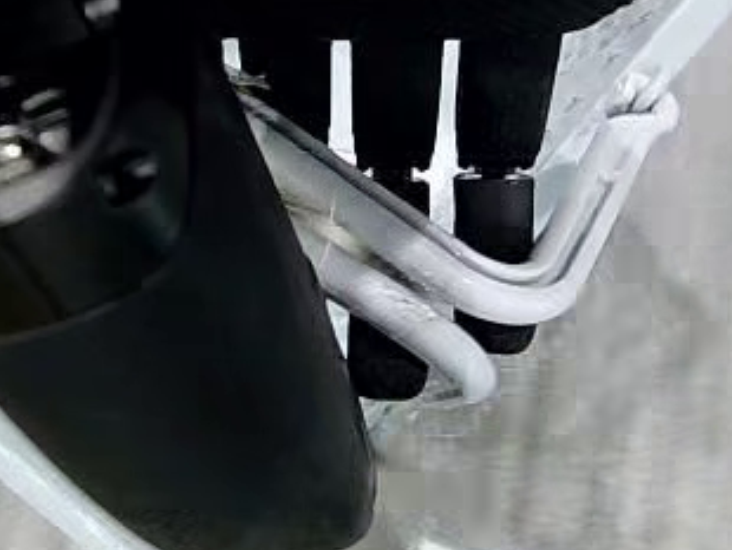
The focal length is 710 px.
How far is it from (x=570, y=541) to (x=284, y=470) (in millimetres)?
606

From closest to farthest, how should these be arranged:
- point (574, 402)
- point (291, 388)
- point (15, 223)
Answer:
point (15, 223), point (291, 388), point (574, 402)

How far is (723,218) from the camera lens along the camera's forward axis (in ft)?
2.272

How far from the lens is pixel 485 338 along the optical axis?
12.1 centimetres

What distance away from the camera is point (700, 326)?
0.662m

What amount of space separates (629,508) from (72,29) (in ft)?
2.155

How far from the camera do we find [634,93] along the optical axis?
202 mm

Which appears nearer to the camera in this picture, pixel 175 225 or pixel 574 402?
pixel 175 225

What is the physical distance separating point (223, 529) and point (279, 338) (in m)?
0.026

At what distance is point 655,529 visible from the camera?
614 mm

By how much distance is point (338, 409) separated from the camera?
0.275 feet

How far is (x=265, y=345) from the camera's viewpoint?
0.070 meters

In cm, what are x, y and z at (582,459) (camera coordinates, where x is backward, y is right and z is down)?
(-63.9, 19.1, 16.3)

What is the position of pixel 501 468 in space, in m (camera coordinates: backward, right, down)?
(-0.645, 0.121, 0.174)

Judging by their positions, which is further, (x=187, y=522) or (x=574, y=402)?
(x=574, y=402)

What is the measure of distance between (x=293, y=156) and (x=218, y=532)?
0.176 feet

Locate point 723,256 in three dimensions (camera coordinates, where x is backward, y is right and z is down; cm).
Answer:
(-68.0, 33.5, -1.8)

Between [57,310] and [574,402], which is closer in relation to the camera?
[57,310]

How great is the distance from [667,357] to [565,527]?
179mm

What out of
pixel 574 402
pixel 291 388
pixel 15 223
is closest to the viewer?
pixel 15 223

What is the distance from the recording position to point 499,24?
75 millimetres

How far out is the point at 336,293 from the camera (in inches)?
4.25

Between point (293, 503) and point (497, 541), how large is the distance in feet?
1.946
